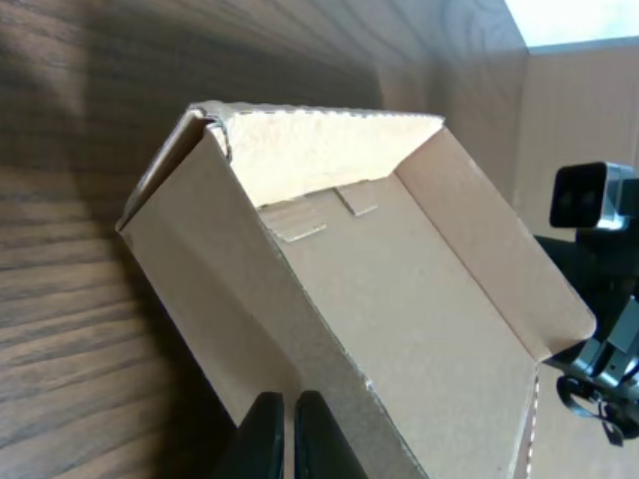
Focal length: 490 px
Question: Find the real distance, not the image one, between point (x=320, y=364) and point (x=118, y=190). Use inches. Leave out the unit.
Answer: 3.0

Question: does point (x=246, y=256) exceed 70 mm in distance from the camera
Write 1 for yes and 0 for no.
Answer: 1

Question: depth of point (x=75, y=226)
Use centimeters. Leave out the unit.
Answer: 12.2

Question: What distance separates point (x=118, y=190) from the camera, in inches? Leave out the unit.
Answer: 5.3

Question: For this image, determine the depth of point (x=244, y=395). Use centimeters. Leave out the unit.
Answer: 11.7

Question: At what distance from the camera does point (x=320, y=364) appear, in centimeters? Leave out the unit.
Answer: 10.2

